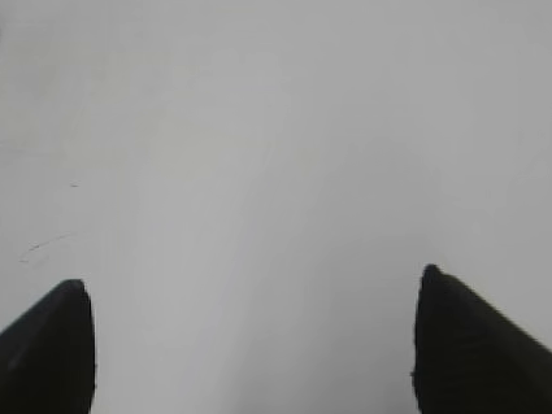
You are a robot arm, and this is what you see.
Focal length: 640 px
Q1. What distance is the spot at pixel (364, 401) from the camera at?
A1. About 0.335 metres.

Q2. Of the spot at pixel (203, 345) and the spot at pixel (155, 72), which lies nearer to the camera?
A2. The spot at pixel (203, 345) is nearer the lens.

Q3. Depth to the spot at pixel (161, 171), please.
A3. Close to 0.423 metres.

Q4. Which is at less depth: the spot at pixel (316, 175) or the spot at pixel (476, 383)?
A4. Should be the spot at pixel (476, 383).

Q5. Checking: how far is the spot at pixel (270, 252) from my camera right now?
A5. Its depth is about 0.386 metres.

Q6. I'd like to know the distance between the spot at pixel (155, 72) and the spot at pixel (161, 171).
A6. Close to 0.096 metres.

